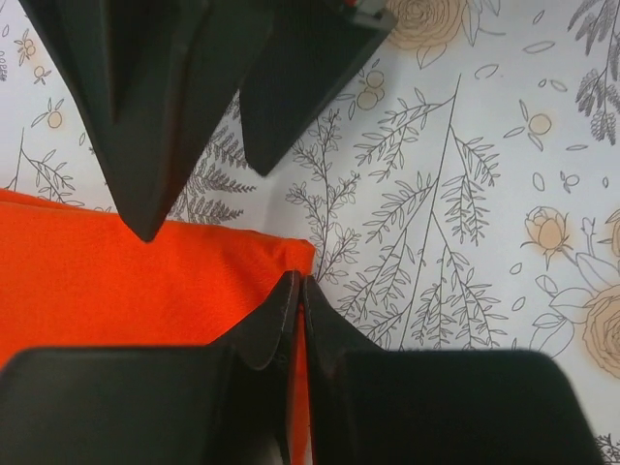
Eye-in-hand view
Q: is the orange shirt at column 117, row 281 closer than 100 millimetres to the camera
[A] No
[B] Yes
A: [A] No
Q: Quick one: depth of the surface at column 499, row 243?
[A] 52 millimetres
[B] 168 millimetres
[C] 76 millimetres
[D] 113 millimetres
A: [B] 168 millimetres
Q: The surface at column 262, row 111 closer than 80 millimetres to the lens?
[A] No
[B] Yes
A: [A] No
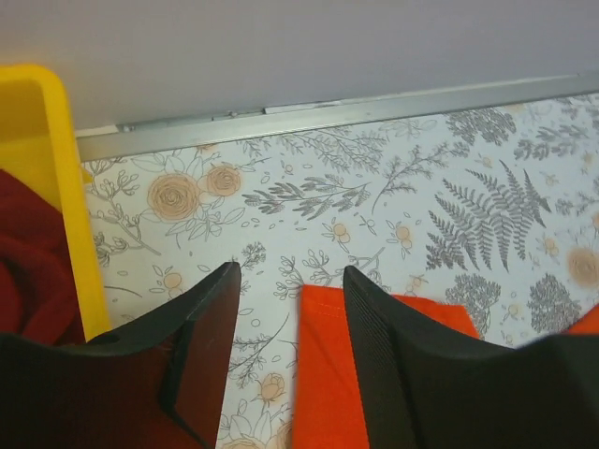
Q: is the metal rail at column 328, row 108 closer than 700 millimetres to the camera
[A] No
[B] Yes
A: [B] Yes
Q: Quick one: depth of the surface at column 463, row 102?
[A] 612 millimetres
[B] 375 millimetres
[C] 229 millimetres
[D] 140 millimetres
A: [B] 375 millimetres
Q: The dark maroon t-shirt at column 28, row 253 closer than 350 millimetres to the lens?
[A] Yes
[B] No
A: [A] Yes
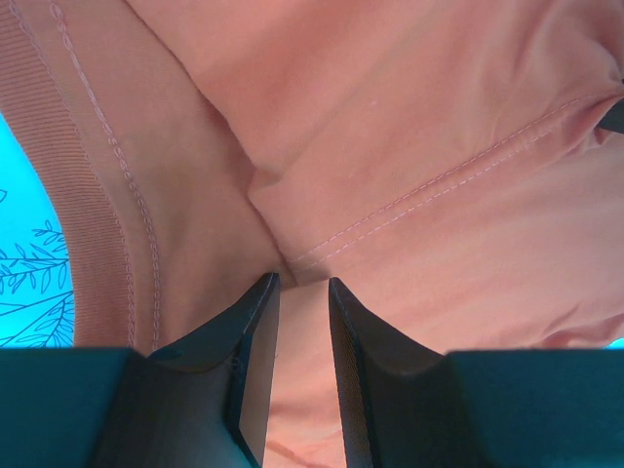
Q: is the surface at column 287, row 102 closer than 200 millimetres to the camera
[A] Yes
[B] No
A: [A] Yes
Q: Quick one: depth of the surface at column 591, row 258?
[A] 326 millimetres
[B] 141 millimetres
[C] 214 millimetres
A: [C] 214 millimetres
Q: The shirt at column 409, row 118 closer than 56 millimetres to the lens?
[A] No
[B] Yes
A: [A] No
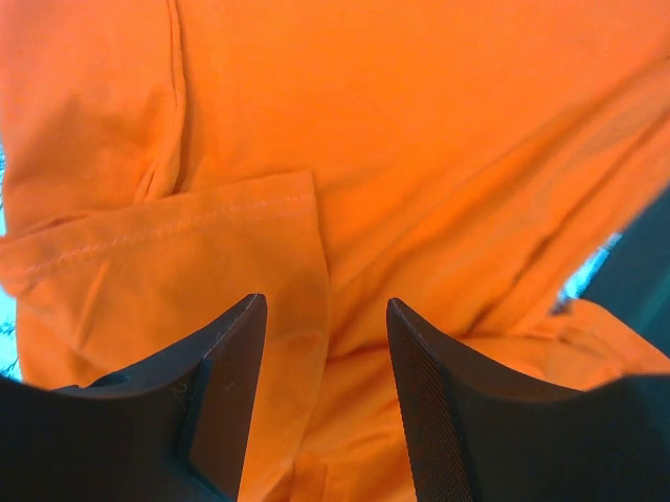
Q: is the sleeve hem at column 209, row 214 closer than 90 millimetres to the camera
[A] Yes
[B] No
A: [B] No
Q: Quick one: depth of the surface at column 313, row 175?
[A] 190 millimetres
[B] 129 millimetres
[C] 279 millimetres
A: [A] 190 millimetres
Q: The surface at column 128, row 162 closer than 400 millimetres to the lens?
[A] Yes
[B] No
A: [A] Yes
